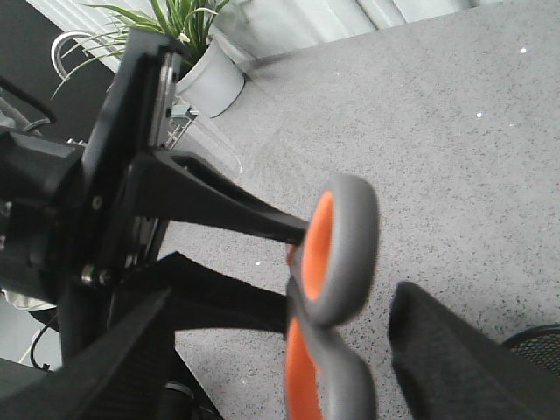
What's the range from the camera to pixel x=234, y=361 (cm)? Just the number.
51.4
Is pixel x=407, y=121 or is pixel x=360, y=58 the farther one from the camera?
pixel x=360, y=58
what's the real distance pixel x=360, y=58 to pixel x=529, y=241
Answer in cm. Just the number.
49.9
